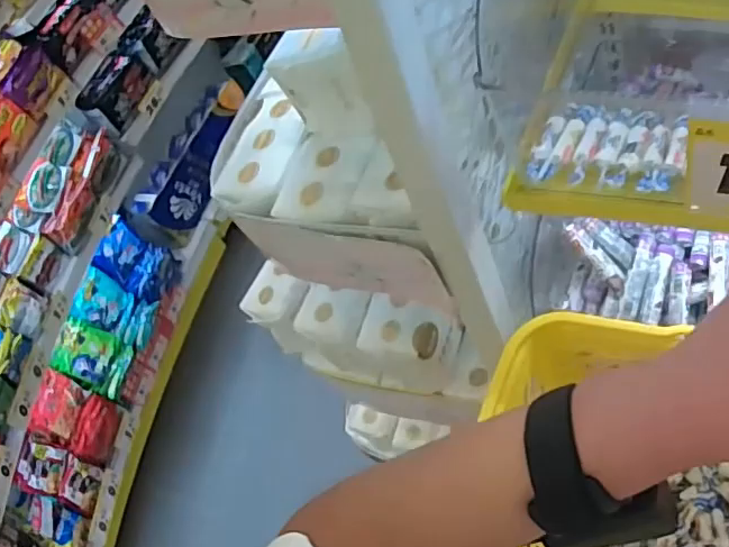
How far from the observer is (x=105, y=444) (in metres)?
1.83

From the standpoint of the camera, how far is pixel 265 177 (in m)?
0.58

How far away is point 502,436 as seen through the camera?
300 mm

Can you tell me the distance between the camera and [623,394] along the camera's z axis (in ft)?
0.91

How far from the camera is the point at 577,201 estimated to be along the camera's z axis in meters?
0.41

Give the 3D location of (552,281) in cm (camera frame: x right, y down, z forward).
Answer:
(16.1, 0.7, 57.7)

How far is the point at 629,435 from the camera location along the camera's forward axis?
0.875 ft

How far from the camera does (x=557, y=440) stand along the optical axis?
282 millimetres

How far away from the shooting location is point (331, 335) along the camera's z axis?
0.71 meters

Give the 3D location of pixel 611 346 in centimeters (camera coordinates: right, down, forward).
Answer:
(18.7, 5.5, 49.7)

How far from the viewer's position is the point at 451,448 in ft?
1.03
